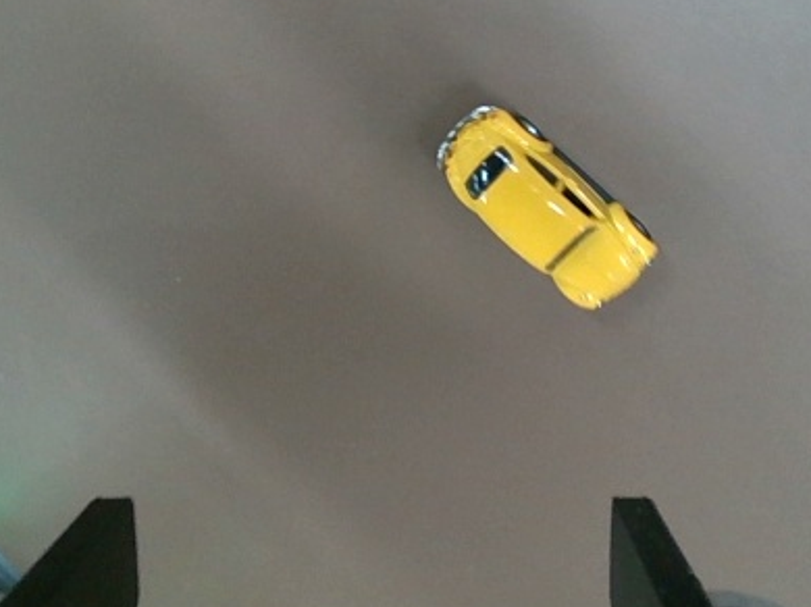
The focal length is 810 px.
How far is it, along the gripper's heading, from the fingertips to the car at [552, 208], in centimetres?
18.9
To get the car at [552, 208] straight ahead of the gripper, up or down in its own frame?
up
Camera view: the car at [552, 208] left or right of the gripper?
right
